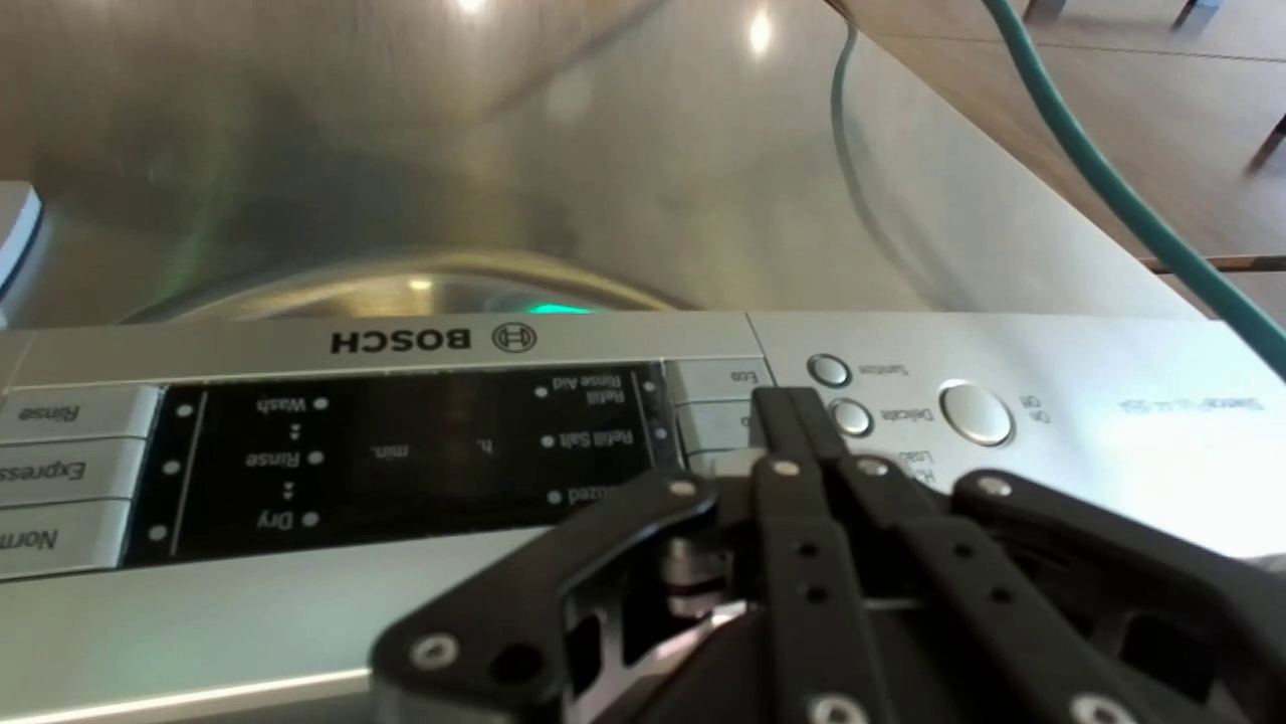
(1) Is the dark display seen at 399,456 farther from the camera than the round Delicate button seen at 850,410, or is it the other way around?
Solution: round Delicate button
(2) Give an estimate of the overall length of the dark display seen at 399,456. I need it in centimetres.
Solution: 11.7
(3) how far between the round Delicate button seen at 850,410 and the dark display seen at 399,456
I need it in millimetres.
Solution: 117
